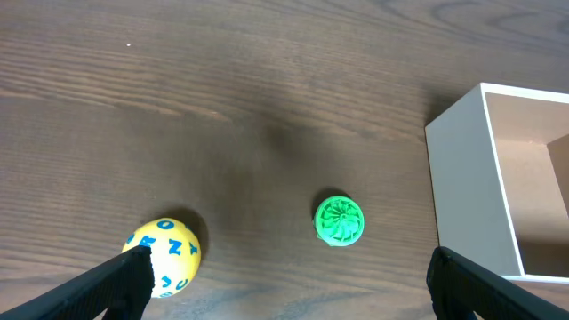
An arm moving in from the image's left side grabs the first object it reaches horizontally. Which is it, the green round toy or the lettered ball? the lettered ball
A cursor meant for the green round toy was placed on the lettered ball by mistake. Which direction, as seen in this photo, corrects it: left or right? right
